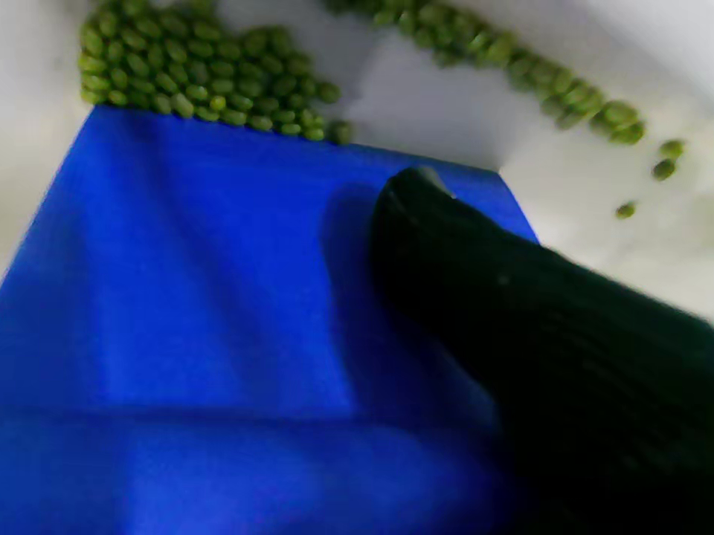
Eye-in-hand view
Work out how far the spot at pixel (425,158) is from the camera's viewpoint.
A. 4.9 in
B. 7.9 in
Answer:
A
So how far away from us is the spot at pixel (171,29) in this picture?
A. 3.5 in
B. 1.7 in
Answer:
A
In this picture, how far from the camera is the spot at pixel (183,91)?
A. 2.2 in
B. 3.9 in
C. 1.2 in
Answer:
B
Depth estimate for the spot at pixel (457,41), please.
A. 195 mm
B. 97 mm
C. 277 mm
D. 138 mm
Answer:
B
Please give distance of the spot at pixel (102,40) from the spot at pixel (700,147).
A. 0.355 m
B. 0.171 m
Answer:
B
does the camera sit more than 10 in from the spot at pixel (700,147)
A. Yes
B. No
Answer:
B
